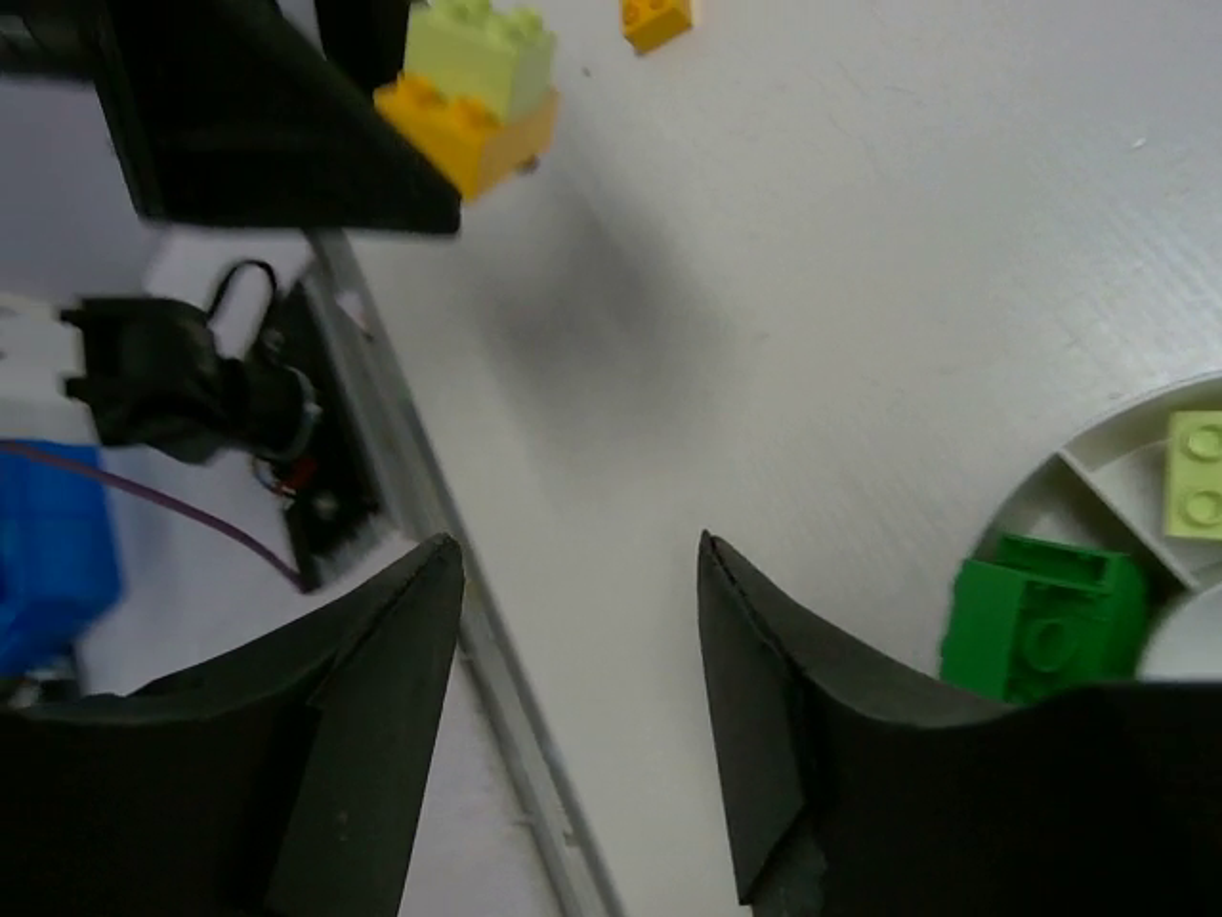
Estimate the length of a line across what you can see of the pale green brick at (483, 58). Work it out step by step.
Actual size ≈ 4.2 cm
Endpoints: (407, 44), (551, 71)
Apparent size = √((551 - 407)² + (71 - 44)²) = 147 px
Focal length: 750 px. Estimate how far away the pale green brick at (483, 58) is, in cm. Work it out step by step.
Distance from the camera = focal length × actual size / apparent size = 750 × 4.2 / 147 = 21.4 cm
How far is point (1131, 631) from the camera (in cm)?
18.2
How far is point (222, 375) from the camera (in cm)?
44.8
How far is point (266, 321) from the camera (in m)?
0.579
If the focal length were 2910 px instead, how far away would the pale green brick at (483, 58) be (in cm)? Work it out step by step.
Distance from the camera = focal length × actual size / apparent size = 2910 × 4.2 / 147 = 83.1 cm
